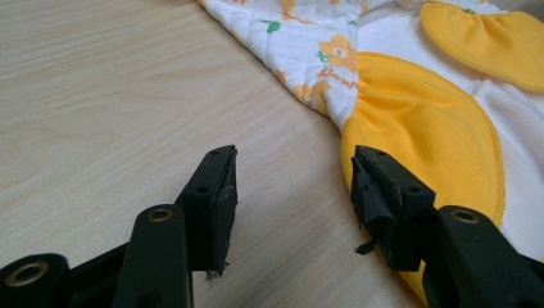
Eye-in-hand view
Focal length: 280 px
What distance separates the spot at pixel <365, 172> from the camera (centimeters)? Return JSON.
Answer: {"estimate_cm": 9.4}
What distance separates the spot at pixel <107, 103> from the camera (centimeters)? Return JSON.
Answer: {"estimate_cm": 13.5}
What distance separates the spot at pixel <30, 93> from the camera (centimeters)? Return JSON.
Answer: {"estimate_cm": 13.2}
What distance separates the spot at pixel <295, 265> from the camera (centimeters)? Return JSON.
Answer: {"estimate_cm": 10.8}
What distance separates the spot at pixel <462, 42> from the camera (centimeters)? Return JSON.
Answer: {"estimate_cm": 18.9}
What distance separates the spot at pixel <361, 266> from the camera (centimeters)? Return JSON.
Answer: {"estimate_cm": 11.1}
